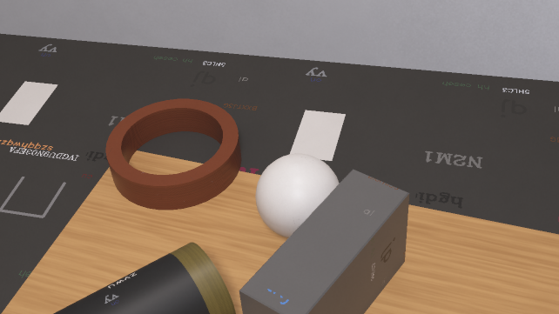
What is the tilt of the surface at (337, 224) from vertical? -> 90°
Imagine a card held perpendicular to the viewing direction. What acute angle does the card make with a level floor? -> 48°
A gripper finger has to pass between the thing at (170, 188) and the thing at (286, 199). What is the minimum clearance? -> 3.8 centimeters
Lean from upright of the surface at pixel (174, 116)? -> 0°
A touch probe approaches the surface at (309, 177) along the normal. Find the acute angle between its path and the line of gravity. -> 24°
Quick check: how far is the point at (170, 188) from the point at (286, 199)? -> 9.5 centimeters
